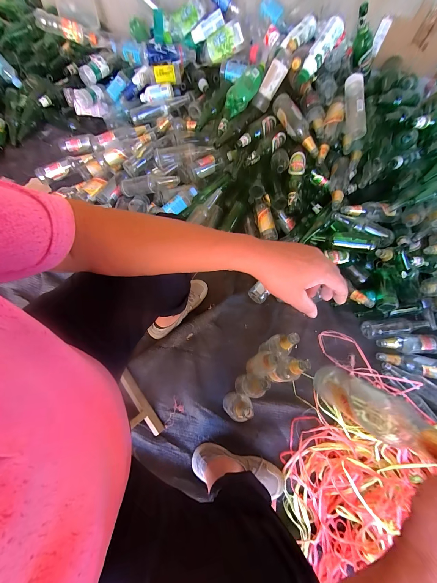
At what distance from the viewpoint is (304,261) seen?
1.011ft

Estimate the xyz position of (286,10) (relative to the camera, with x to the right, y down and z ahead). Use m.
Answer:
(0.262, -1.085, 0.895)

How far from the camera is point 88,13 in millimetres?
1035

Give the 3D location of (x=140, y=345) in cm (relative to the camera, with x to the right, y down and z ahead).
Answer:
(-28.0, 19.3, 83.1)

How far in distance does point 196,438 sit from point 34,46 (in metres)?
1.775

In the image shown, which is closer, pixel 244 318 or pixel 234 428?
pixel 234 428

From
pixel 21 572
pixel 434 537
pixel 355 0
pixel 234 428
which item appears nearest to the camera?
pixel 21 572

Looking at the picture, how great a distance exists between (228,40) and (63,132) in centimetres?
85.3

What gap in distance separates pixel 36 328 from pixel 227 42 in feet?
4.214

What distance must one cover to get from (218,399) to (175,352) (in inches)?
8.28

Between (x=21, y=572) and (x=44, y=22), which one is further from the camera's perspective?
(x=44, y=22)

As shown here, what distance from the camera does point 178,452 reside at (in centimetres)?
70.5

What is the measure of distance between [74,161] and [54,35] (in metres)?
0.568

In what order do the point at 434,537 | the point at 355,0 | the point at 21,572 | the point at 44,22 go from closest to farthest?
the point at 21,572 < the point at 434,537 < the point at 355,0 < the point at 44,22

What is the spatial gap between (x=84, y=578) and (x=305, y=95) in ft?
4.343

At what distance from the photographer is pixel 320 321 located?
2.910 ft

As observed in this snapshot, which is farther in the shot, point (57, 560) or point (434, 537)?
point (434, 537)

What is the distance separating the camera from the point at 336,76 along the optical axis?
0.920 metres

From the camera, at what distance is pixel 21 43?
1.083 meters

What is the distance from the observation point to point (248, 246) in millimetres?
311

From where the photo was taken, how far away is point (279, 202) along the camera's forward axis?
891 mm

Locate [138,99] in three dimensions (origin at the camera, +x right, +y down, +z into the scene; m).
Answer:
(-0.356, -0.851, 1.028)

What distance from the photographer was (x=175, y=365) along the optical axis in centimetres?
77.3
